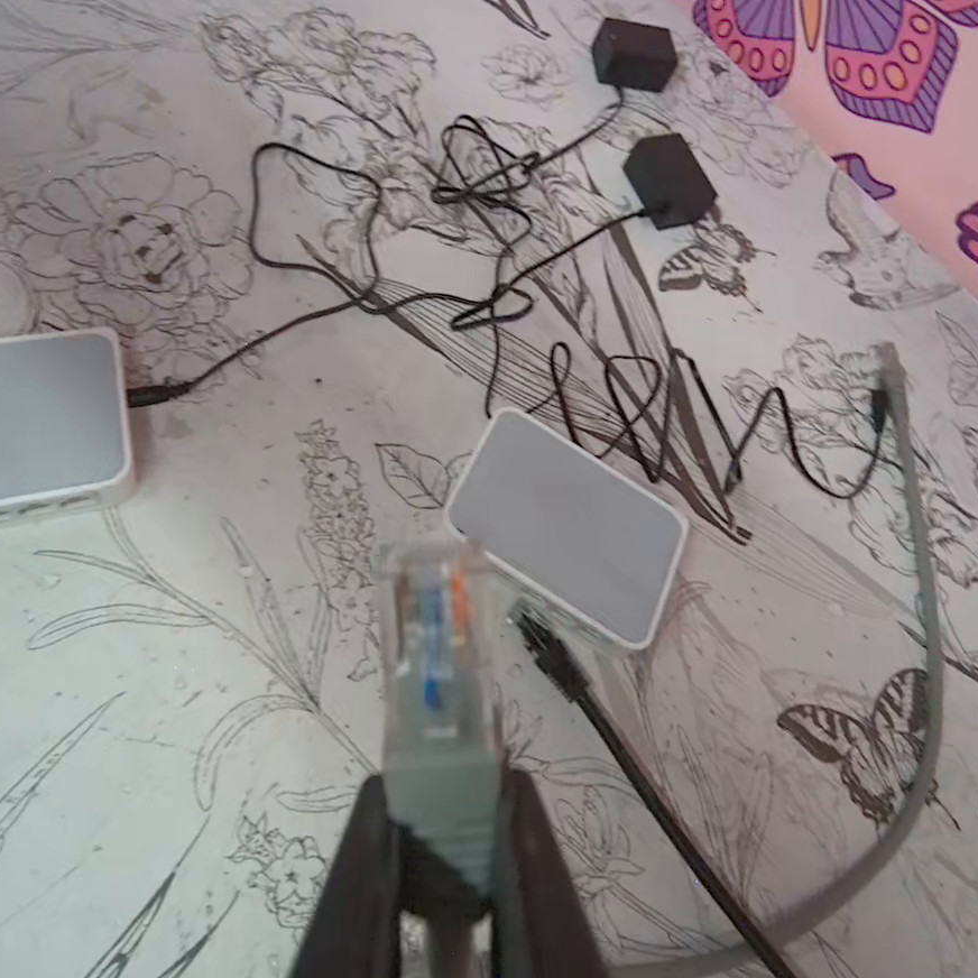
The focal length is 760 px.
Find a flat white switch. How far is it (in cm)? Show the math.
Position in the image: (568, 523)
Edge pixels: (464, 467), (670, 595)
Size in the image = sqrt((670 - 464)^2 + (595 - 467)^2) = 243 px
Physical size ≈ 10.5 cm
Depth = focal length * physical size / size in the image = 760 * 10.5 / 243 = 32.8 cm
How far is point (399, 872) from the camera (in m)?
0.078
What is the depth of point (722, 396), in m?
0.422
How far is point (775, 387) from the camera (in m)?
0.435
